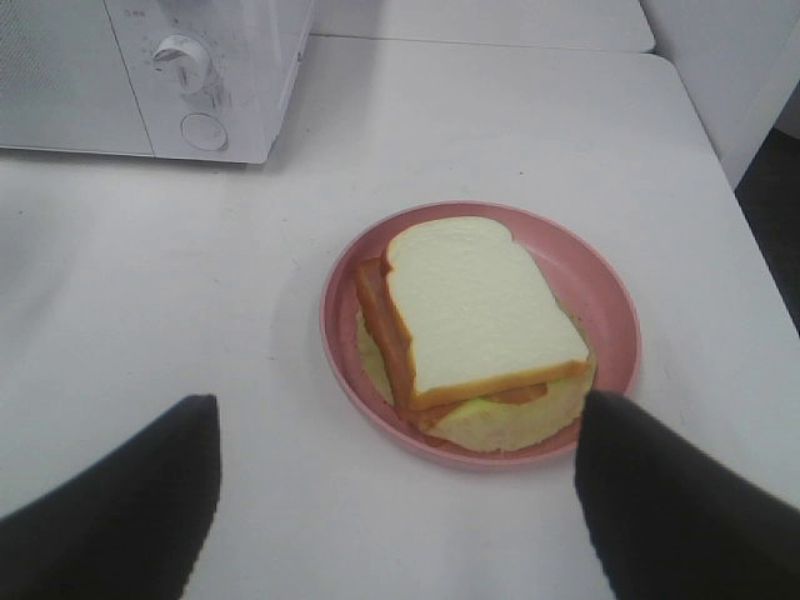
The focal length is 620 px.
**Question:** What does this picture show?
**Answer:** It shows a sandwich on a pink plate, set on a white surface with dark gripper fingers in the foreground.

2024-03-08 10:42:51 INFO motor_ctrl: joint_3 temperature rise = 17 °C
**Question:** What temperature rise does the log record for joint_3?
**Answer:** 17 °C

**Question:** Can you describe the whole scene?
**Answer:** A pink round plate holding a sandwich made with white bread sits on a pale tabletop. Two dark, blurry gripper fingers reach in from the lower corners. At the upper left is part of a grey appliance with a round knob.

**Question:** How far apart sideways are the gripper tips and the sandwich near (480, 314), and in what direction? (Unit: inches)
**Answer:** Close to 2.1 in right.

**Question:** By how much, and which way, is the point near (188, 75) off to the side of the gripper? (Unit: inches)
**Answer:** Estimate: 5.5 in left.

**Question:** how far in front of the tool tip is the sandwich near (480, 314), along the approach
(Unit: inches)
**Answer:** About 9.7 in, forward only.

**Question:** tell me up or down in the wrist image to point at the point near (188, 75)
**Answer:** It's up.

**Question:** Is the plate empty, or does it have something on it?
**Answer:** The plate has food on it.

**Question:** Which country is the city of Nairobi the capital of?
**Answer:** Nairobi is the capital of Kenya.

